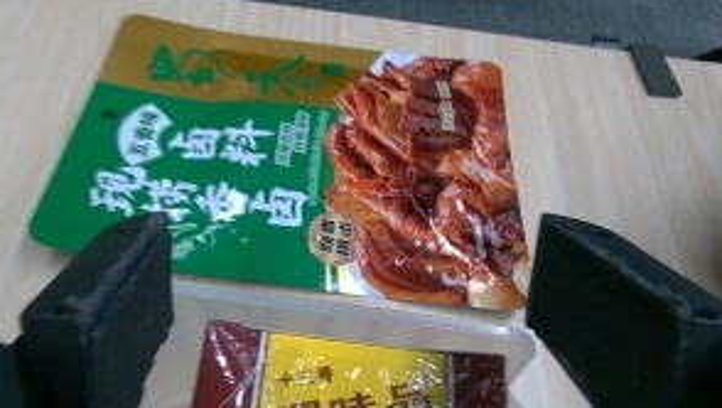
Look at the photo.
Of the point at <352, 278> and the point at <499, 13>, the one with the larger depth is the point at <499, 13>.
The point at <696, 11> and the point at <352, 278> sit about 166 cm from each other.
The camera is separated from the point at <627, 72> by 36 cm.
The point at <376, 306> is at a depth of 24 cm.
The segment joining the point at <627, 72> and the point at <178, 212> has a length of 30 cm.
